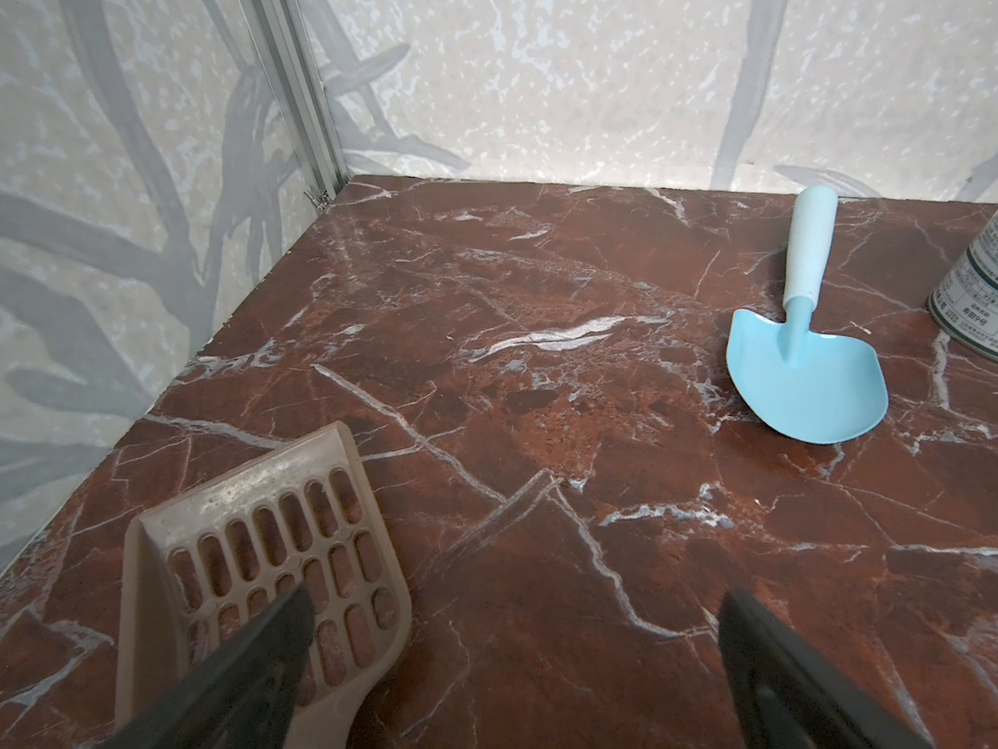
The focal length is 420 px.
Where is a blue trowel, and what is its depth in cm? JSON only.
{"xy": [804, 364], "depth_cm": 21.9}
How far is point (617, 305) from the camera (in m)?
0.273
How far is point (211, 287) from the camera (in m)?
0.336
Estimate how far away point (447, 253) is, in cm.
32.1
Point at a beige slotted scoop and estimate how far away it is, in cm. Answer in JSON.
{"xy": [278, 540], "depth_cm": 17.6}
